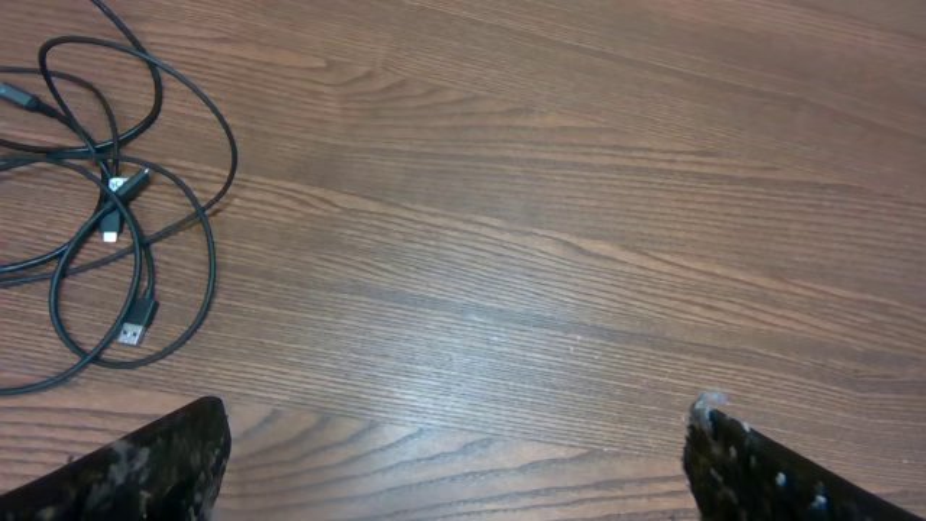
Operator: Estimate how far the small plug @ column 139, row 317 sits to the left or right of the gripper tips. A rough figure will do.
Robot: left 21 centimeters
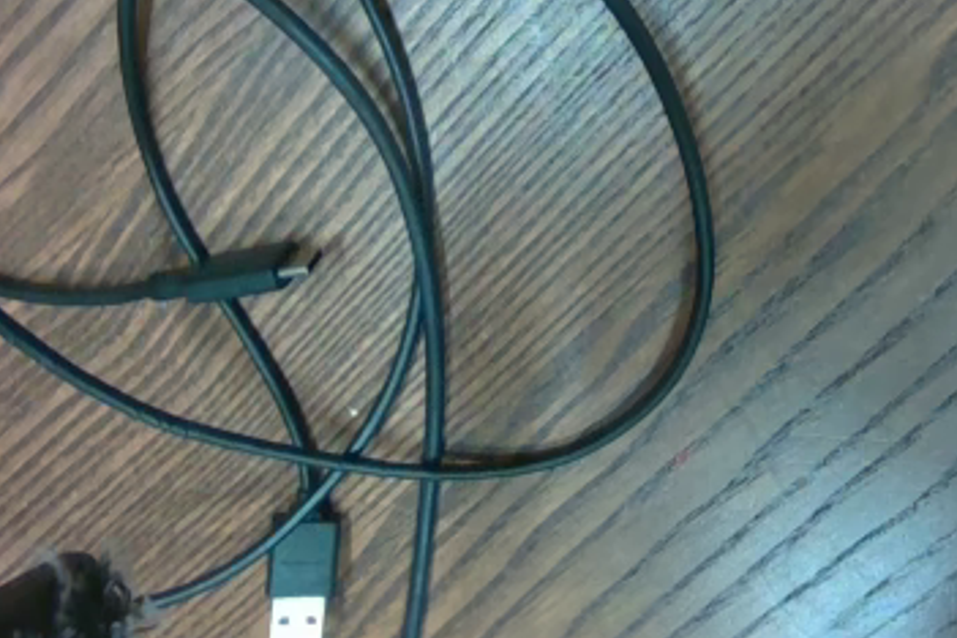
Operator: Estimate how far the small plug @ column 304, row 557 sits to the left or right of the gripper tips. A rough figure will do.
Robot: left 6 centimeters
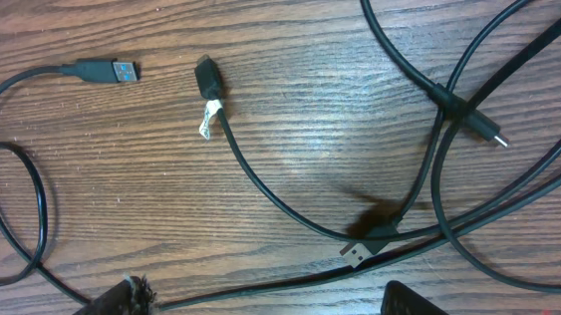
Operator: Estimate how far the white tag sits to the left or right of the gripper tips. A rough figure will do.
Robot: left 3 centimeters
